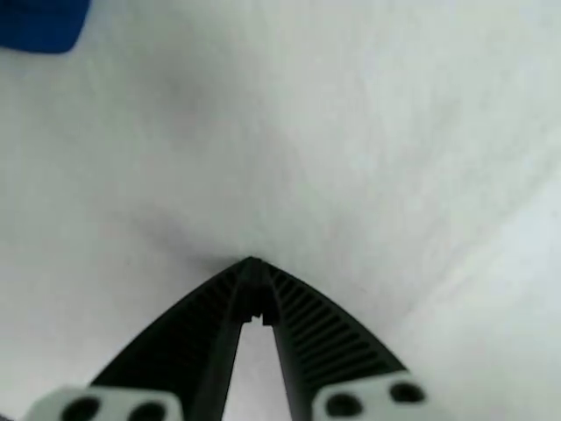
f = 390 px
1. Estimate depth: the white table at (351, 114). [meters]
Roughly 0.100 m.
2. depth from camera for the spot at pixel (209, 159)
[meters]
Roughly 0.105 m.
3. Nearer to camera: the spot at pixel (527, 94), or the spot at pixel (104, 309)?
The spot at pixel (527, 94).
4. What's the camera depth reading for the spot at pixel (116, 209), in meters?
Roughly 0.111 m.
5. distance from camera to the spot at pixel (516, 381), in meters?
Roughly 0.132 m.
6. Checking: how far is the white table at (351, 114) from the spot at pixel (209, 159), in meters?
Roughly 0.039 m.
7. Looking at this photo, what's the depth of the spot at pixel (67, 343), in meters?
Roughly 0.129 m.
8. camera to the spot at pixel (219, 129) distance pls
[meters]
Roughly 0.102 m.
